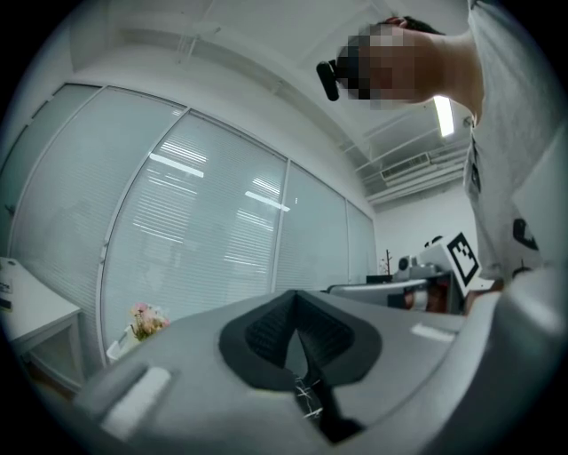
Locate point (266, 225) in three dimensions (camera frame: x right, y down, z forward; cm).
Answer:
(-18.6, -1.4, 116.2)

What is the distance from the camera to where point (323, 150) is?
2.021 metres

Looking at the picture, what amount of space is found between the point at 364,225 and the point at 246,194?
7.152 feet

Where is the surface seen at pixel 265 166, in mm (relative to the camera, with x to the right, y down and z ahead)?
(-226, -621, 1295)

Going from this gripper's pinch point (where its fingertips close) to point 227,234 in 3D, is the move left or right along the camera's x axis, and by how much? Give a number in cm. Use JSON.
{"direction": "left", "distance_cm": 46.6}

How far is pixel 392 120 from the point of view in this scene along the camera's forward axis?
64.28 inches

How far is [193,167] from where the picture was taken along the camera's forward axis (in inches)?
35.28

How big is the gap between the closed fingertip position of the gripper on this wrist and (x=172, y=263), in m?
0.989

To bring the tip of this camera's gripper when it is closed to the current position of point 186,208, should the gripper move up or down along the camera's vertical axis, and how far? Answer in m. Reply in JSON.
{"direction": "up", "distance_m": 0.187}

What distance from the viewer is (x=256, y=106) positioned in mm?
1380

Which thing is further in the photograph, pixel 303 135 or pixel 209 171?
pixel 303 135

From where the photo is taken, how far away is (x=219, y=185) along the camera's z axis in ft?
3.284

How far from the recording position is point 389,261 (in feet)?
7.378

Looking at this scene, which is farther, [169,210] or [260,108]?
[260,108]

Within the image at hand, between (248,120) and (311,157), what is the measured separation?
956 millimetres

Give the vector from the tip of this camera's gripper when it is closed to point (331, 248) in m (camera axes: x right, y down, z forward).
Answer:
(0.536, 0.215, 1.495)

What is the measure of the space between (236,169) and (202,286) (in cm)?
99.8

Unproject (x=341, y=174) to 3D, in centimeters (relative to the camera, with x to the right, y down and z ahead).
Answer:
(94.3, -92.4, 217.6)

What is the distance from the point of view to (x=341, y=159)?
7.702 feet

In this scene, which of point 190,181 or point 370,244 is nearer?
point 190,181

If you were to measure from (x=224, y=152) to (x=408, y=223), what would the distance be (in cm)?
332.4

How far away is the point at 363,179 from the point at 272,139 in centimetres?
243.3

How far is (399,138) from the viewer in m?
1.852

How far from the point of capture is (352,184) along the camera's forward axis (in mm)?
2378

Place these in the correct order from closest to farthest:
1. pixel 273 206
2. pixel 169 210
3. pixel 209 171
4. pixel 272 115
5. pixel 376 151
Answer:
pixel 169 210 → pixel 209 171 → pixel 273 206 → pixel 272 115 → pixel 376 151

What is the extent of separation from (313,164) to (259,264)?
149.7cm

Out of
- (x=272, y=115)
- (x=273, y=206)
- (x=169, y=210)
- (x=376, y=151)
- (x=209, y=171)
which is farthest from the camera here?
(x=376, y=151)
